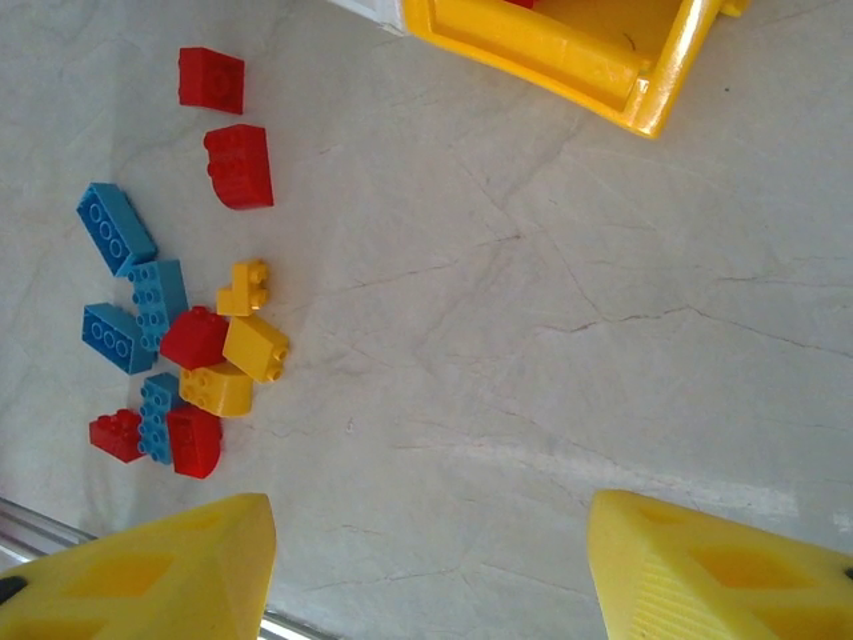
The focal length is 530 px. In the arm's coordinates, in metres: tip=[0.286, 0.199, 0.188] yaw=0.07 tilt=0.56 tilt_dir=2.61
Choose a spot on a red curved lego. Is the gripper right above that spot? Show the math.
Red curved lego: at (237, 167)
Going straight down, the gripper lands at: (599, 345)
Gap right in the picture: about -0.205 m
Gap up in the picture: about 0.095 m
Picture right, in the arm's axes = (cos(yaw), sin(yaw)) = (cos(0.07), sin(0.07)) = (0.998, 0.070)
Picture up, in the arm's axes = (-sin(yaw), cos(yaw)) = (-0.070, 0.998)
Move = gap right * picture right + gap up * picture up = -0.205 * (0.998, 0.070) + 0.095 * (-0.070, 0.998) = (-0.211, 0.080) m
Goal = tip + move = (0.286, 0.199) + (-0.211, 0.080) = (0.075, 0.279) m
Distance to move = sqrt((-0.211)^2 + 0.080^2) = 0.226 m
Lined up (within 0.02 m)? 0.226 >= 0.02, so no
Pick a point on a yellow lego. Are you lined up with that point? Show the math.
Yellow lego: at (247, 294)
Going straight down, the gripper lands at: (599, 345)
Gap right in the picture: about -0.200 m
Gap up in the picture: about 0.020 m
Picture right, in the arm's axes = (cos(yaw), sin(yaw)) = (cos(0.07), sin(0.07)) = (0.998, 0.070)
Picture up, in the arm's axes = (-sin(yaw), cos(yaw)) = (-0.070, 0.998)
Move = gap right * picture right + gap up * picture up = -0.200 * (0.998, 0.070) + 0.020 * (-0.070, 0.998) = (-0.201, 0.006) m
Goal = tip + move = (0.286, 0.199) + (-0.201, 0.006) = (0.085, 0.205) m
Distance to move = sqrt((-0.201)^2 + 0.006^2) = 0.201 m
Lined up (within 0.02 m)? 0.201 >= 0.02, so no
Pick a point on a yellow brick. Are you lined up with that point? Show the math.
Yellow brick: at (256, 346)
Going straight down, the gripper lands at: (599, 345)
Gap right in the picture: about -0.209 m
Gap up in the picture: about -0.015 m
Picture right, in the arm's axes = (cos(yaw), sin(yaw)) = (cos(0.07), sin(0.07)) = (0.998, 0.070)
Picture up, in the arm's axes = (-sin(yaw), cos(yaw)) = (-0.070, 0.998)
Move = gap right * picture right + gap up * picture up = -0.209 * (0.998, 0.070) + (-0.015) * (-0.070, 0.998) = (-0.208, -0.030) m
Goal = tip + move = (0.286, 0.199) + (-0.208, -0.030) = (0.078, 0.169) m
Distance to move = sqrt((-0.208)^2 + (-0.030)^2) = 0.210 m
Lined up (within 0.02 m)? 0.210 >= 0.02, so no
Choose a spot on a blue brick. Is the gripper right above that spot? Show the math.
Blue brick: at (116, 230)
Going straight down, the gripper lands at: (599, 345)
Gap right in the picture: about -0.336 m
Gap up in the picture: about 0.062 m
Picture right, in the arm's axes = (cos(yaw), sin(yaw)) = (cos(0.07), sin(0.07)) = (0.998, 0.070)
Picture up, in the arm's axes = (-sin(yaw), cos(yaw)) = (-0.070, 0.998)
Move = gap right * picture right + gap up * picture up = -0.336 * (0.998, 0.070) + 0.062 * (-0.070, 0.998) = (-0.340, 0.038) m
Goal = tip + move = (0.286, 0.199) + (-0.340, 0.038) = (-0.054, 0.237) m
Distance to move = sqrt((-0.340)^2 + 0.038^2) = 0.342 m
Lined up (within 0.02 m)? 0.342 >= 0.02, so no
